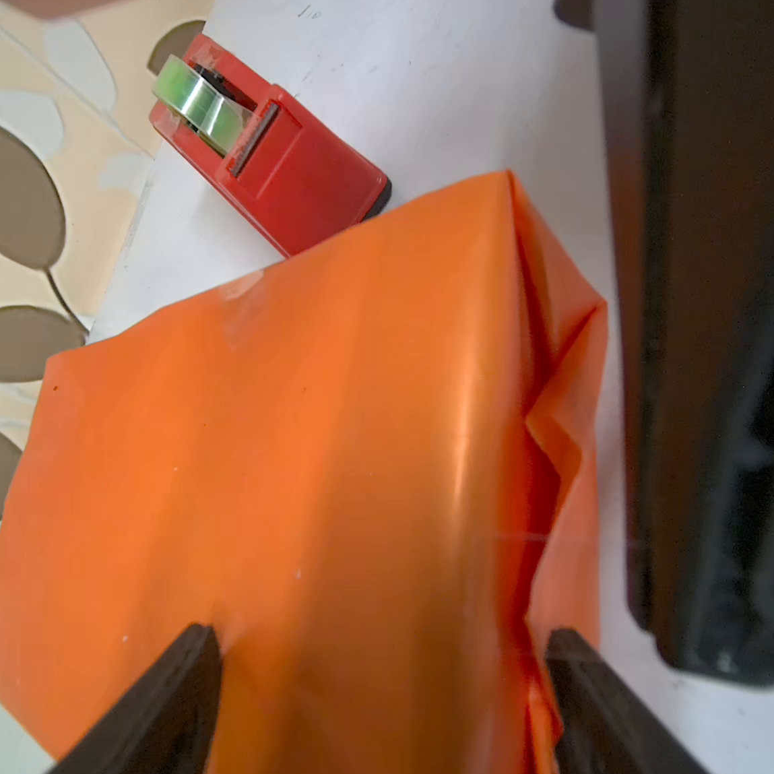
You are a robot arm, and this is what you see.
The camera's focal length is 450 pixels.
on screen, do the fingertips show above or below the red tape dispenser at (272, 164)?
Below.

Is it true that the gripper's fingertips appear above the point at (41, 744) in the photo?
Yes.

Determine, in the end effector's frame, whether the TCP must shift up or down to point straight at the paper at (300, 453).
Up.

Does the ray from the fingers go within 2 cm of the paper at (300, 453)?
No.

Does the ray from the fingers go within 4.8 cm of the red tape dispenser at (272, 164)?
No.

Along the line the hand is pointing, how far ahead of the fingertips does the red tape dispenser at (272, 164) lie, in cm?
15.1 cm.

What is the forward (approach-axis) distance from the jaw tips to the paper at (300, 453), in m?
0.025 m.

